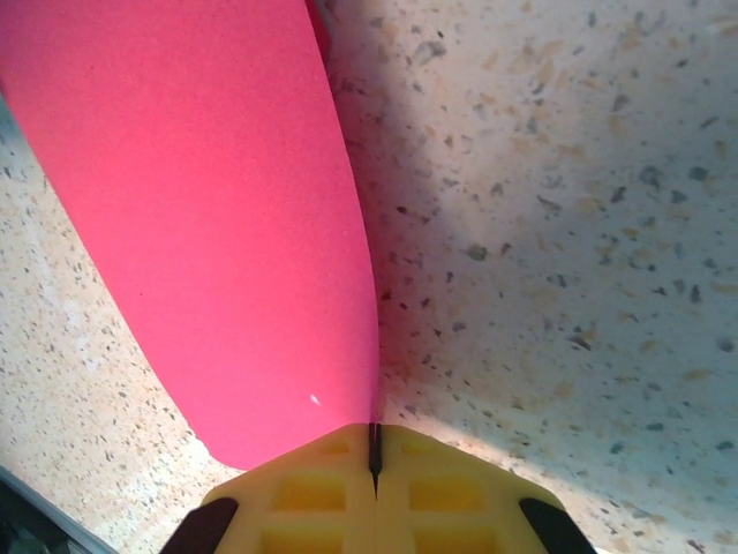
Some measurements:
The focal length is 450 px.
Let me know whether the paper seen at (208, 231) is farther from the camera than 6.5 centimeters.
yes

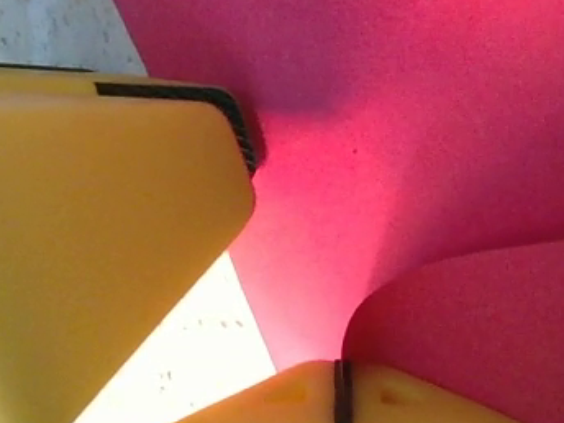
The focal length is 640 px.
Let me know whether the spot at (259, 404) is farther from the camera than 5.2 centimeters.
yes

